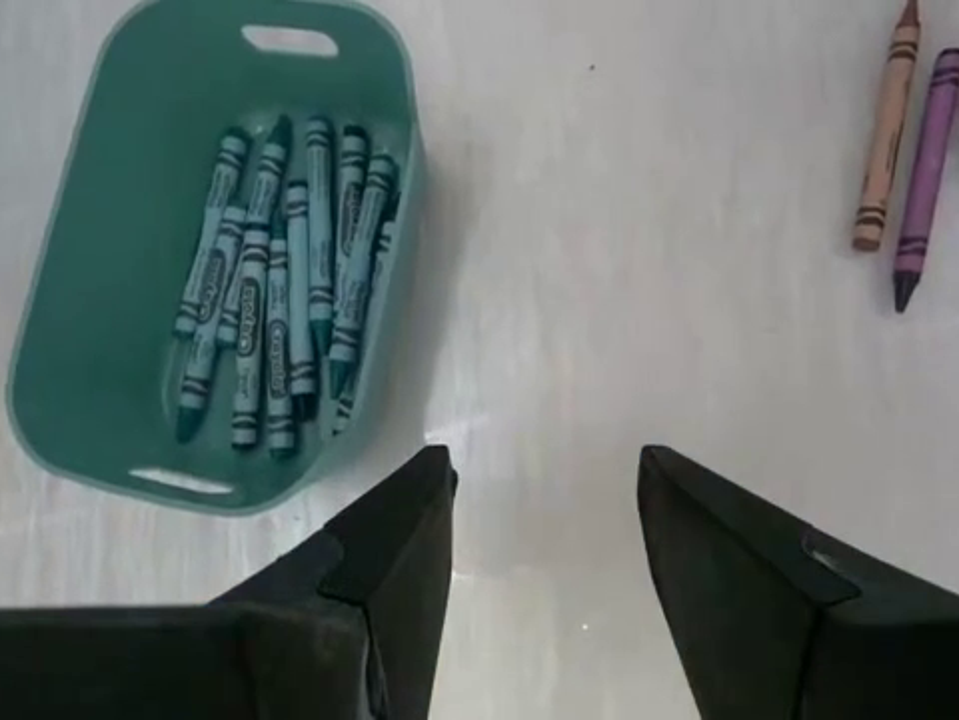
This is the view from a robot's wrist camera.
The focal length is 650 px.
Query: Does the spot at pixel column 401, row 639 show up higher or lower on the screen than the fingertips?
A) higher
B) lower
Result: B) lower
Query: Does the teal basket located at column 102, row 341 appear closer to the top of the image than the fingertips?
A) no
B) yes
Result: B) yes
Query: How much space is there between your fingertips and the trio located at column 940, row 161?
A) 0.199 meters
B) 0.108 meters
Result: A) 0.199 meters
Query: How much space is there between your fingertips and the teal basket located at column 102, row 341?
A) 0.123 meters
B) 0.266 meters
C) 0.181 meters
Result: C) 0.181 meters
